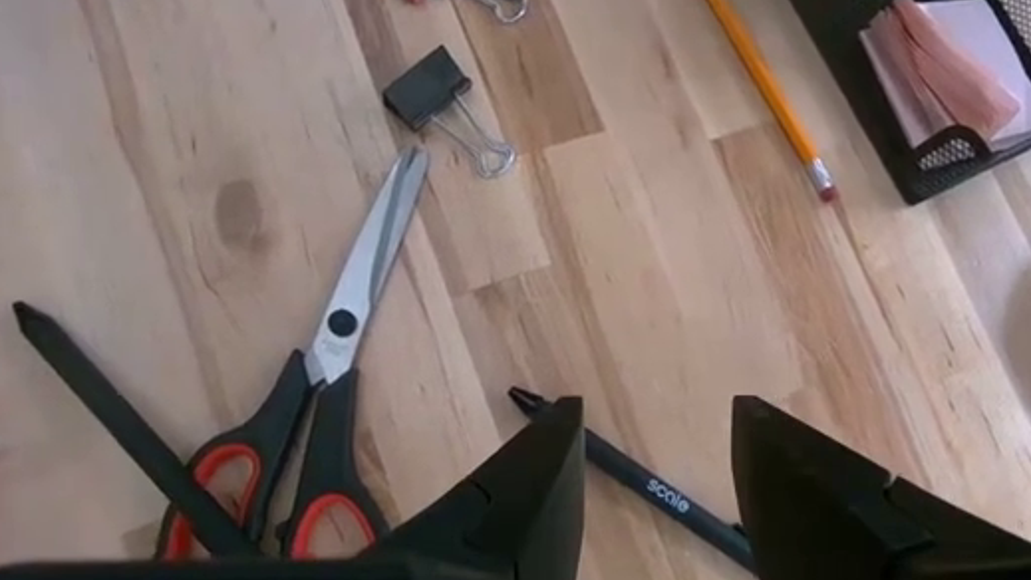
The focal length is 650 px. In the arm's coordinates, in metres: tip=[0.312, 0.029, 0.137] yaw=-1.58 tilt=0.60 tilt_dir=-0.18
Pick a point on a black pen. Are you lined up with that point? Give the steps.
Black pen: at (724, 535)
Where the gripper would land if lowered vertically: (590, 443)
Offset right in the picture ≈ 0.052 m
Offset up in the picture ≈ -0.035 m
Picture right, in the arm's axes = (cos(yaw), sin(yaw)) = (cos(-1.58), sin(-1.58)) = (-0.009, -1.000)
Picture up, in the arm's axes = (-sin(yaw), cos(yaw)) = (1.000, -0.009)
Move = offset right × picture right + offset up × picture up = 0.052 × (-0.009, -1.000) + (-0.035) × (1.000, -0.009) = (-0.035, -0.052) m
Target = tip + move = (0.312, 0.029) + (-0.035, -0.052) = (0.277, -0.023) m
Distance to move = √((-0.035)² + (-0.052)²) = 0.063 m
Lined up (within 0.02 m)? 0.063 ≥ 0.02, so no
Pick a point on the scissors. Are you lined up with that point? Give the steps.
Scissors: at (318, 378)
Where the gripper would land if lowered vertically: (590, 443)
Offset right in the picture ≈ -0.102 m
Offset up in the picture ≈ 0.023 m
Picture right, in the arm's axes = (cos(yaw), sin(yaw)) = (cos(-1.58), sin(-1.58)) = (-0.009, -1.000)
Picture up, in the arm's axes = (-sin(yaw), cos(yaw)) = (1.000, -0.009)
Move = offset right × picture right + offset up × picture up = -0.102 × (-0.009, -1.000) + 0.023 × (1.000, -0.009) = (0.024, 0.102) m
Target = tip + move = (0.312, 0.029) + (0.024, 0.102) = (0.336, 0.131) m
Distance to move = √(0.024² + 0.102²) = 0.105 m
Lined up (within 0.02 m)? 0.105 ≥ 0.02, so no
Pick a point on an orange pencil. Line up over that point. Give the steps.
Orange pencil: at (745, 48)
Where the gripper would land if lowered vertically: (590, 443)
Offset right in the picture ≈ 0.071 m
Offset up in the picture ≈ 0.182 m
Picture right, in the arm's axes = (cos(yaw), sin(yaw)) = (cos(-1.58), sin(-1.58)) = (-0.009, -1.000)
Picture up, in the arm's axes = (-sin(yaw), cos(yaw)) = (1.000, -0.009)
Move = offset right × picture right + offset up × picture up = 0.071 × (-0.009, -1.000) + 0.182 × (1.000, -0.009) = (0.181, -0.073) m
Target = tip + move = (0.312, 0.029) + (0.181, -0.073) = (0.493, -0.044) m
Distance to move = √(0.181² + (-0.073)²) = 0.195 m
Lined up to begin with (within 0.02 m)? 0.195 ≥ 0.02, so no
